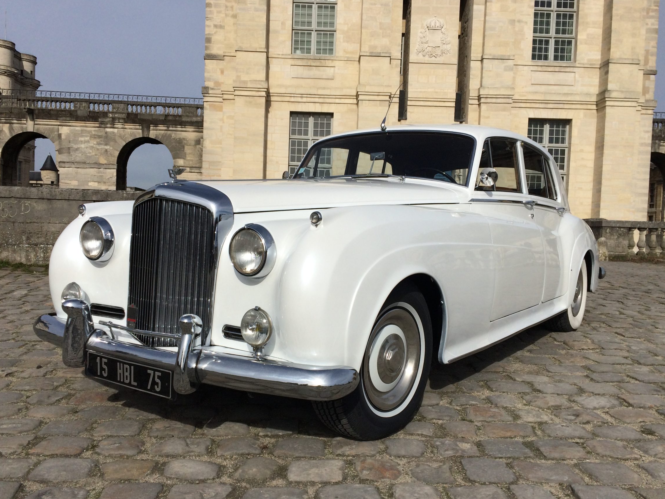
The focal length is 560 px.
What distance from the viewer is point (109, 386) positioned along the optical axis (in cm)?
347

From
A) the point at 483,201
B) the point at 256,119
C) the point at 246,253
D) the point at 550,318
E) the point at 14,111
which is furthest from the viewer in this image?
the point at 14,111

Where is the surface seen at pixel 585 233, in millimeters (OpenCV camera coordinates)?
(2329, -150, 5232)

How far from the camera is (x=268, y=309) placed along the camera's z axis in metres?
2.45

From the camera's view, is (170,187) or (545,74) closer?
(170,187)

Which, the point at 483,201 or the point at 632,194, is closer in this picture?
the point at 483,201

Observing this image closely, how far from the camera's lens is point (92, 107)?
87.1 ft

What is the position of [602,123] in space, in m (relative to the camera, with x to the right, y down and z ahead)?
(8.92, -4.15, 18.81)

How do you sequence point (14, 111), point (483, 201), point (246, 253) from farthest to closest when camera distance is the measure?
point (14, 111) → point (483, 201) → point (246, 253)

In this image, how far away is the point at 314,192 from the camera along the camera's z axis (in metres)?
2.91

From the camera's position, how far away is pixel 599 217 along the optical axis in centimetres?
1886

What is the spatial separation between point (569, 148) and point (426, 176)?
1752cm

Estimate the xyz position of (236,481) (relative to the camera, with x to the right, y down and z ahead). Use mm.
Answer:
(-399, 960, 2319)

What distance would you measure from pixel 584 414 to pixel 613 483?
0.86 m

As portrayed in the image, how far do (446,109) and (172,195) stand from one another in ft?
57.3

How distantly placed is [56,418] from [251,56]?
16.7 meters

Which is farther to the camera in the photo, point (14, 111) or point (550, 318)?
point (14, 111)

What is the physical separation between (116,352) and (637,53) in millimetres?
20568

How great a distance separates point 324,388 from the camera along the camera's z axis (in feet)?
7.39

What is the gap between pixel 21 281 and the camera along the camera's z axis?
765 centimetres

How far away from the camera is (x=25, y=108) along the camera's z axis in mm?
26368

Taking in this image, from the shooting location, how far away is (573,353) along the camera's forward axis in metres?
4.62

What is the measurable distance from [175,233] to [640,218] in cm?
2020
